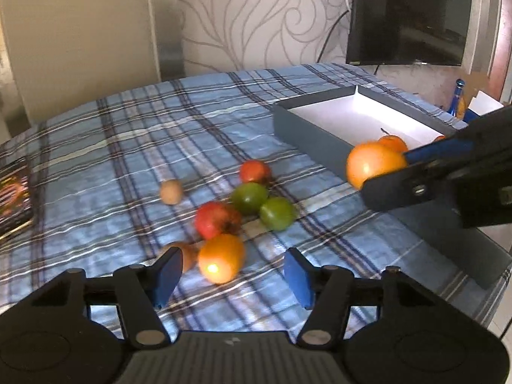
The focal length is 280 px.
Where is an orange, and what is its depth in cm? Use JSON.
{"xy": [221, 257], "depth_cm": 18.5}
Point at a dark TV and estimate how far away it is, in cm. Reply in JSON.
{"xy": [409, 8], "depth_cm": 65.8}
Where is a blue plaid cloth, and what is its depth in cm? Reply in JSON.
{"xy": [122, 139], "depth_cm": 36.1}
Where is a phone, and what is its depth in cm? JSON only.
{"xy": [6, 202], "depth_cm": 25.7}
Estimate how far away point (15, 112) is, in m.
0.421
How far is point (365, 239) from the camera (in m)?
0.212
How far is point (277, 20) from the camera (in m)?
0.627
